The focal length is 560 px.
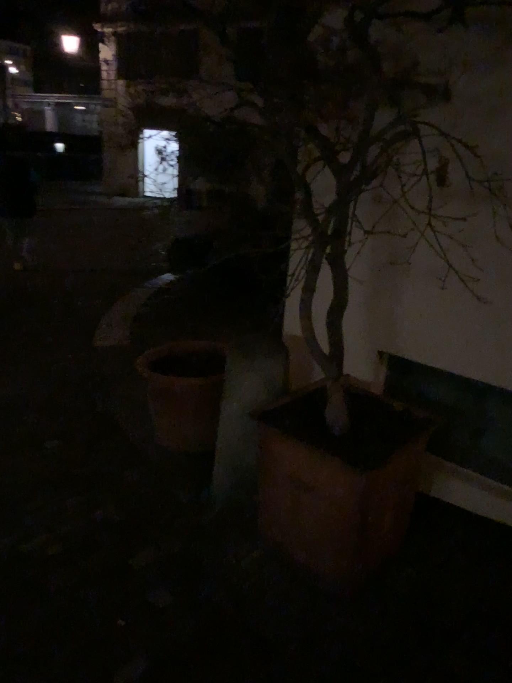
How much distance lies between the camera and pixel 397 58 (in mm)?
1799

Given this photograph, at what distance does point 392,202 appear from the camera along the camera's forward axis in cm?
148

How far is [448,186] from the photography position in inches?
68.3

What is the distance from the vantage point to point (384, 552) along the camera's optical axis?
6.78 ft

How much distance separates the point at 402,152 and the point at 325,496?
1.09 meters

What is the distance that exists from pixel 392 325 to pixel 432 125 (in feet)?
3.52

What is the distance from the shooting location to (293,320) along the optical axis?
2.58 metres

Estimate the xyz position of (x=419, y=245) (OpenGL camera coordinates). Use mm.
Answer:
(593, 320, -2033)

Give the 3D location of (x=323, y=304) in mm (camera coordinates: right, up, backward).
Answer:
(307, 135, -2545)

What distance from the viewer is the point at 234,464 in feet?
7.70

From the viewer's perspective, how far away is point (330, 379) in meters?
1.88

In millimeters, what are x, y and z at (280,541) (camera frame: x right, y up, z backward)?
(94, -777, -2102)

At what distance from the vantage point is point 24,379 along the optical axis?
3881 mm

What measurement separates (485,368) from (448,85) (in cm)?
100

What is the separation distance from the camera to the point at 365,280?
2305 millimetres
